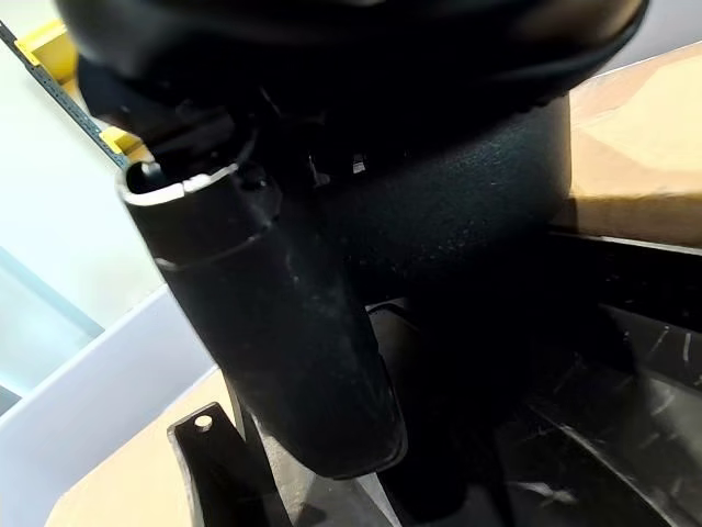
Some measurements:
Operator: Depth reading at the spot at pixel (472, 159)? No need to be exact.
Robot: 73 millimeters.
Operator: Does the camera see the spot at pixel (156, 107) from a shorter distance than the spot at pixel (688, 416)? Write 1 for yes and 0 for no.
Robot: 1
Operator: Camera distance of the spot at pixel (657, 216)? No need to be exact.
Robot: 85 millimeters.
Operator: Give the depth of the spot at pixel (665, 174) relative to the camera. No need to be exact.
Robot: 87 millimeters.
Operator: Estimate depth: the spot at pixel (208, 495). No need to be exact.
Robot: 91 millimeters.
Operator: How far off is the spot at pixel (637, 215) from whoever took this picture? No need to be exact.
Robot: 89 millimeters.
Operator: What distance separates the spot at pixel (688, 416) from the spot at pixel (472, 159)? No need to be exact.
Robot: 87 millimeters.
